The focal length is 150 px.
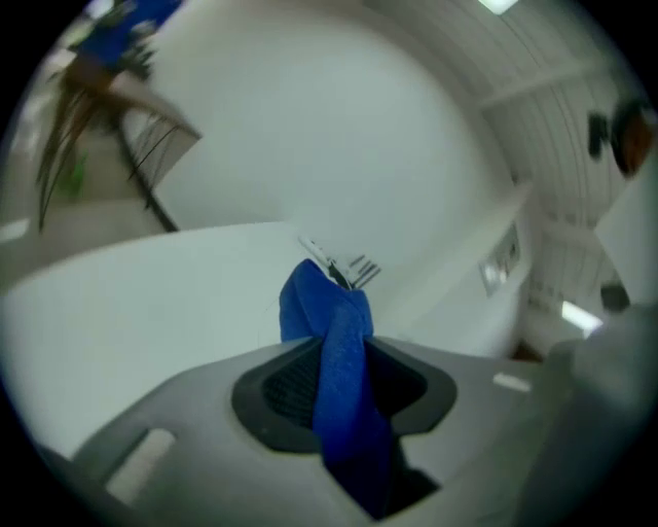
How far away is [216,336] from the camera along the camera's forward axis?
16.1cm

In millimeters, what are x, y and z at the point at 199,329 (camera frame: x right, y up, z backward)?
(-166, -85, -147)

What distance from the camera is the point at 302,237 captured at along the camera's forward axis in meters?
0.89

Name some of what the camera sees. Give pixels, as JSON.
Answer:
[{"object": "cloth", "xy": [321, 300]}]

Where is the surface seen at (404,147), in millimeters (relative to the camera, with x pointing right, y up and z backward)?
(449, 719, -797)

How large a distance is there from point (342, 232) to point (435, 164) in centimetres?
79.6

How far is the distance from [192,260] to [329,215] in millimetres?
799

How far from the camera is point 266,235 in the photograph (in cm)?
53.5

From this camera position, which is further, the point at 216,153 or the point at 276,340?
the point at 216,153

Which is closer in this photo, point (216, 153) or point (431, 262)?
point (216, 153)

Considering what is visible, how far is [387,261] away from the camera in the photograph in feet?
3.42

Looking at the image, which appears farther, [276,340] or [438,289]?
[438,289]

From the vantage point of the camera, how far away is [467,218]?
0.96 metres

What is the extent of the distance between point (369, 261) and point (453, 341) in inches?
43.42

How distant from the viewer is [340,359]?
95 mm

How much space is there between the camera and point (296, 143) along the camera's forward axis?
769 mm

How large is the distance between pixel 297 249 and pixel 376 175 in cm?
65.6

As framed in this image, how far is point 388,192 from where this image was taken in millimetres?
893
